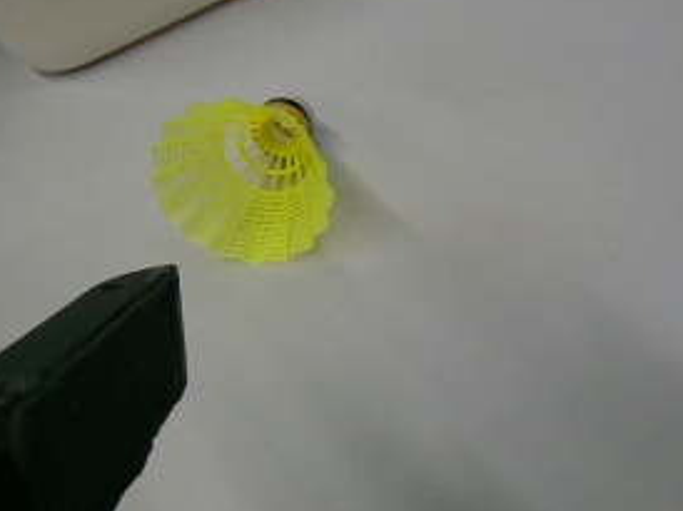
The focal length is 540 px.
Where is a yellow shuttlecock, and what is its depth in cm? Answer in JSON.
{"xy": [240, 185], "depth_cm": 22.2}
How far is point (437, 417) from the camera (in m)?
0.158
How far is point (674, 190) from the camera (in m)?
0.202
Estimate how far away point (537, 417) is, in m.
0.154
